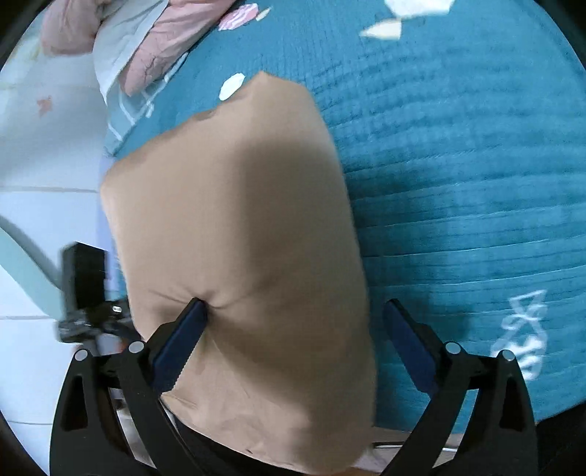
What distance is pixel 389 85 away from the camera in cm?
12.9

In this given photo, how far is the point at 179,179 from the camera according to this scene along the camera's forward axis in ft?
0.32

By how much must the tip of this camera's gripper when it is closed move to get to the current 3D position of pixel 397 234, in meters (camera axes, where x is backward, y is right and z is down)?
(-0.005, 0.065, -0.039)

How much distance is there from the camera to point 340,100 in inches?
6.04

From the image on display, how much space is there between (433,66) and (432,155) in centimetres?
7.5

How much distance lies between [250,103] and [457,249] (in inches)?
5.37

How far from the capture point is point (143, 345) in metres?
0.07

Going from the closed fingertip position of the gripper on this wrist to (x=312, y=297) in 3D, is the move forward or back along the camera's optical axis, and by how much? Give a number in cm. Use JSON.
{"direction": "back", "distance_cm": 3.5}

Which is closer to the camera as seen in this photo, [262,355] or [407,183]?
[262,355]

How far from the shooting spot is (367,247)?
14.7 centimetres

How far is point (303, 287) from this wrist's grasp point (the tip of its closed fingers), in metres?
0.04

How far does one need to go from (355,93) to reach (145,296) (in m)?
0.20

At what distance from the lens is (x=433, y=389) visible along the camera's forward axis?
55 millimetres

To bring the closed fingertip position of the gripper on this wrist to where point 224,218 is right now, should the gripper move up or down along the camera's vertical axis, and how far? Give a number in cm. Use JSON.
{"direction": "up", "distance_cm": 4.5}

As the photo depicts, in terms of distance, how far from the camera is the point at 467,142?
102mm

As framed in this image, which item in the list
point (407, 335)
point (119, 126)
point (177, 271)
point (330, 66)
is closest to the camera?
point (407, 335)

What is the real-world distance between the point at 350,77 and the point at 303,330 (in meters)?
0.18

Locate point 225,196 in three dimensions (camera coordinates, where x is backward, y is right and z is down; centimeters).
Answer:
(-9.2, -2.7, -1.8)

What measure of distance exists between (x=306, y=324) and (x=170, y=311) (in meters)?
0.08

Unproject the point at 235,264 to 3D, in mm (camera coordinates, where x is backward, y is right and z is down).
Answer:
(-93, -23, 11)

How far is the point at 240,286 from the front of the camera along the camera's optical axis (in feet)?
0.31

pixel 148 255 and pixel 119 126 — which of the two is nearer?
pixel 148 255

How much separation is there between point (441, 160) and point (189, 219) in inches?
5.80

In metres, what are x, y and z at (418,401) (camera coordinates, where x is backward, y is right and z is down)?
(-0.117, 0.093, 0.120)

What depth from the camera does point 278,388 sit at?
91mm

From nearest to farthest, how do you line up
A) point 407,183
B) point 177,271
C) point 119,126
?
point 177,271 → point 407,183 → point 119,126
